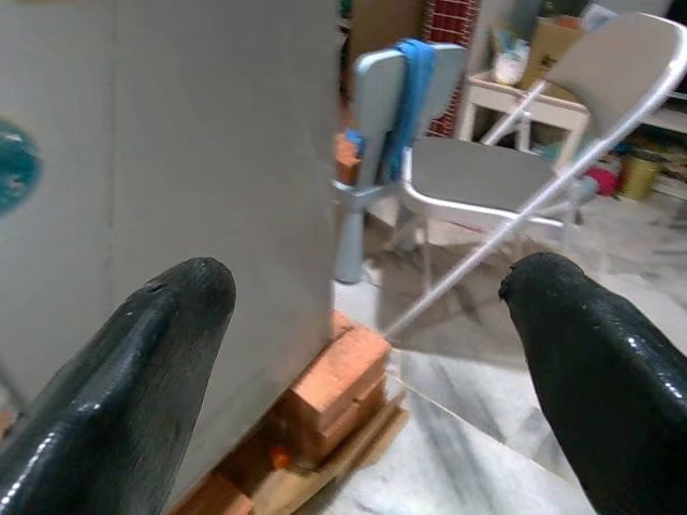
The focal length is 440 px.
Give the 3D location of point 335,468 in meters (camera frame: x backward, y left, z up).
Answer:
(-0.808, 0.012, -0.401)

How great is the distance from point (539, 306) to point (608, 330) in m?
0.02

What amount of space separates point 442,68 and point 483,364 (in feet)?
2.42

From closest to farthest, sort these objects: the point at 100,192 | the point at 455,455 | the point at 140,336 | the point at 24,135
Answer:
the point at 140,336 < the point at 24,135 < the point at 100,192 < the point at 455,455

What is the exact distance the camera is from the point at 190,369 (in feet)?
0.27

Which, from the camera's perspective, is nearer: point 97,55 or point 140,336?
point 140,336

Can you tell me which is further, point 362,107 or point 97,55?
point 362,107

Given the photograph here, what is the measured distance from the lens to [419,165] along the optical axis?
101.5 centimetres

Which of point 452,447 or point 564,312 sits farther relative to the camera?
point 452,447

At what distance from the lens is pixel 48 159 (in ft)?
0.98

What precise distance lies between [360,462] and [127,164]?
0.73 m

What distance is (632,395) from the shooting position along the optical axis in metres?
0.06

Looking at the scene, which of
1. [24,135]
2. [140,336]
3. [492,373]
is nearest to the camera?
[140,336]

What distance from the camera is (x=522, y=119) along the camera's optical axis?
1.15 metres

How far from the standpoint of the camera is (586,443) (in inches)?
2.93

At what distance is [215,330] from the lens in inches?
3.77

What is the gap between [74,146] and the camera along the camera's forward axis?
0.31 meters

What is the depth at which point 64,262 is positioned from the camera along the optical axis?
33.5cm

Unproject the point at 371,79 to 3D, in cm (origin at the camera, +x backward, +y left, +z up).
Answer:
(-93.9, -6.4, 37.1)

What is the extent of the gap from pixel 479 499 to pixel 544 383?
87.8 cm

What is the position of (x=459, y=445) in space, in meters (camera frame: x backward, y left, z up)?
(-0.896, -0.243, -0.399)

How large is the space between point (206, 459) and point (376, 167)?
78.9 cm

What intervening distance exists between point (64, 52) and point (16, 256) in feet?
0.47
